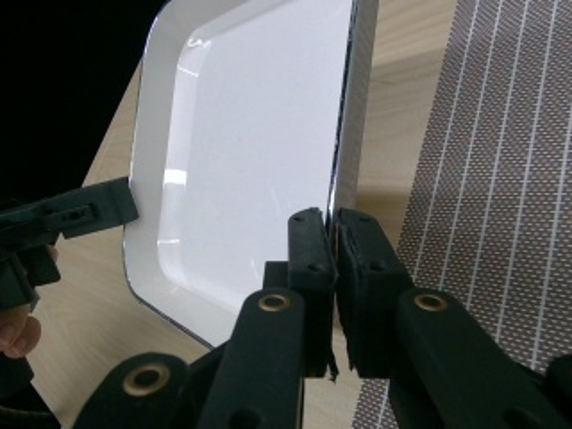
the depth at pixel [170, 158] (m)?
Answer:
0.222
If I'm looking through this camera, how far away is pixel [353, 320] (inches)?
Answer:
3.1
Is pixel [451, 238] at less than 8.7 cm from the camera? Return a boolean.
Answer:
False
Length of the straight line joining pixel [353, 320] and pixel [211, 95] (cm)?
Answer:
16.5
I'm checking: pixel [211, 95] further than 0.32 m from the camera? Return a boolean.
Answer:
False
